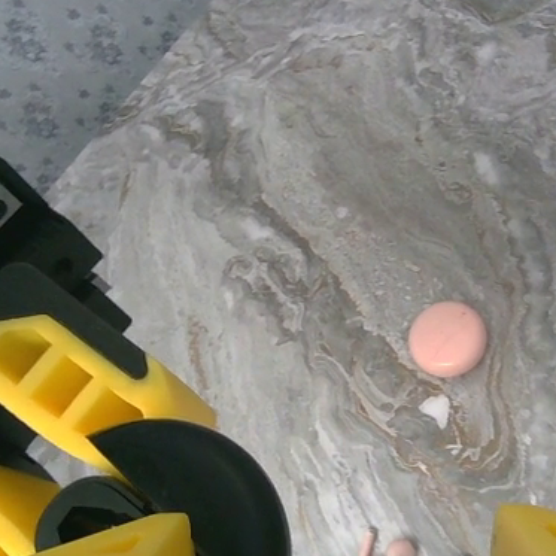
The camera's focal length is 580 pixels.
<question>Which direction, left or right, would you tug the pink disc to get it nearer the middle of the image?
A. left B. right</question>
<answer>A.</answer>
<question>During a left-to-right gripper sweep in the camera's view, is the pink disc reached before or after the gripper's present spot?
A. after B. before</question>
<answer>A.</answer>
